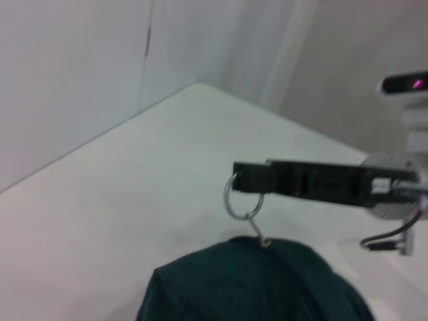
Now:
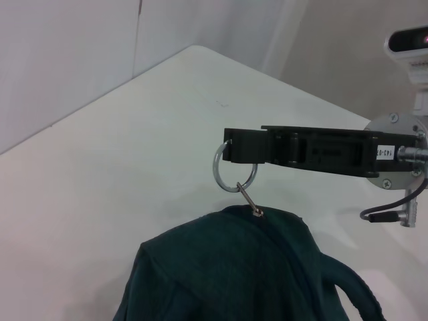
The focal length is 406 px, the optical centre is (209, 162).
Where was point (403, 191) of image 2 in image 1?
[400, 221]
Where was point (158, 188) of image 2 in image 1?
[165, 218]
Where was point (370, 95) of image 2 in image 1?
[366, 130]
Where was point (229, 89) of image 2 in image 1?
[230, 124]
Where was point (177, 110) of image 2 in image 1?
[181, 143]
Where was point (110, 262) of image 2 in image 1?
[120, 289]
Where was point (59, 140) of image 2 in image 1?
[70, 171]
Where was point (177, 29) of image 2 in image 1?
[181, 68]
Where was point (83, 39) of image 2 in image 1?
[96, 77]
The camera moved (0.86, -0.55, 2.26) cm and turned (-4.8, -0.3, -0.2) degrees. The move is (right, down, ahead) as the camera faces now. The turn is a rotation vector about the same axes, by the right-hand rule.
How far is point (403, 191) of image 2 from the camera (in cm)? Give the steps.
Same point in image 1: (400, 221)
Lens distortion: small
Without the rotation = (400, 221) rotated by (4.8, 0.3, 0.2) degrees = (401, 187)
Parallax in y = 187 − 191 = -4 px, too small to triangulate
Depth by eye ≈ 60.1 cm
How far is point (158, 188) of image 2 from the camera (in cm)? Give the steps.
Same point in image 1: (165, 218)
Lens distortion: small
Without the rotation = (165, 218) rotated by (4.8, 0.3, 0.2) degrees = (167, 183)
Parallax in x = 167 − 158 = 9 px, too small to triangulate
Depth by eye ≈ 48.7 cm
